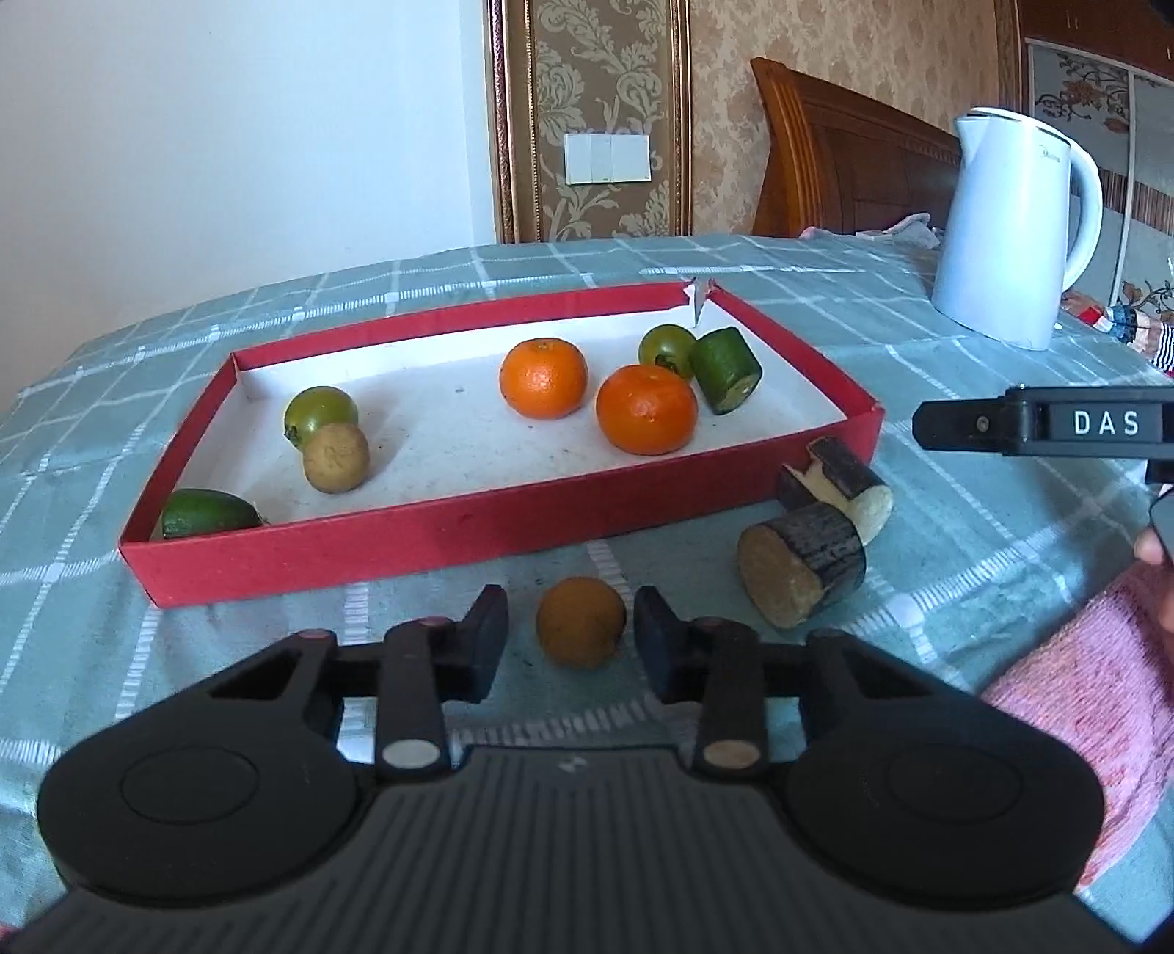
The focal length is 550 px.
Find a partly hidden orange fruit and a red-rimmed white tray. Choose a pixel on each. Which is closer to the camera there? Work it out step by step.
Partly hidden orange fruit: pixel (544, 372), depth ≈ 25.0 cm
Red-rimmed white tray: pixel (417, 511), depth ≈ 16.5 cm
Comparison: 16.5 < 25.0
Closer to the camera: red-rimmed white tray
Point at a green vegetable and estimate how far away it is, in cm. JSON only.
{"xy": [193, 511], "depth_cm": 16.6}
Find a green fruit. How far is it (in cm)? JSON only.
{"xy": [320, 405], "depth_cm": 22.5}
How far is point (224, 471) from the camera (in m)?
0.234
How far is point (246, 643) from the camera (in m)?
0.155
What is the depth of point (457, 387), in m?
0.296
